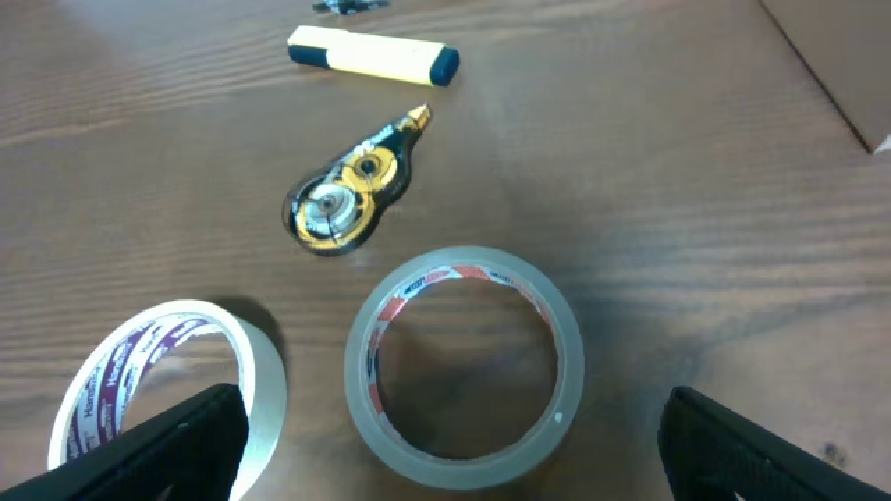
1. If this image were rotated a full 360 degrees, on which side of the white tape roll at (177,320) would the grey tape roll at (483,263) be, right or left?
right
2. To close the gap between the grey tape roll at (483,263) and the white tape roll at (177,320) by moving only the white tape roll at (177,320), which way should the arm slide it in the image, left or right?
right
